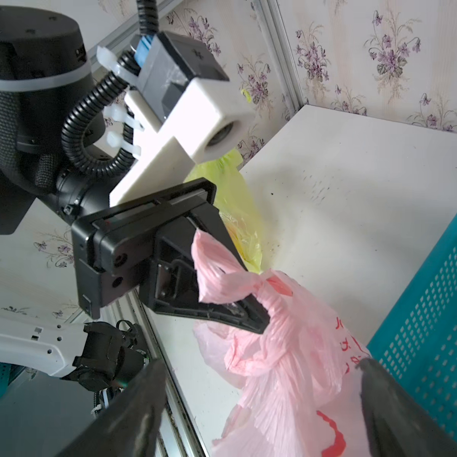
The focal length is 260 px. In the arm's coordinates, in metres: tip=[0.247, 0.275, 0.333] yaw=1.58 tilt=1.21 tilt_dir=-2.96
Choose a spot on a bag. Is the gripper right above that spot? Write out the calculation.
Bag: pixel (286, 357)
Spot straight below the gripper: (365, 436)
Offset right in the image ≈ -0.008 m
Offset up in the image ≈ 0.020 m
Image right, in the arm's axes = (cos(yaw), sin(yaw)) = (cos(1.58), sin(1.58)) = (-0.009, 1.000)
Image up, in the arm's axes = (-sin(yaw), cos(yaw)) = (-1.000, -0.009)
Move = offset right × image right + offset up × image up = -0.008 × (-0.009, 1.000) + 0.020 × (-1.000, -0.009) = (-0.020, -0.008) m
Goal = tip + move = (0.247, 0.275) + (-0.020, -0.008) = (0.227, 0.267) m
Length of the move = √((-0.020)² + (-0.008)²) = 0.022 m
Lined up (within 0.02 m)? 0.022 ≥ 0.02, so no
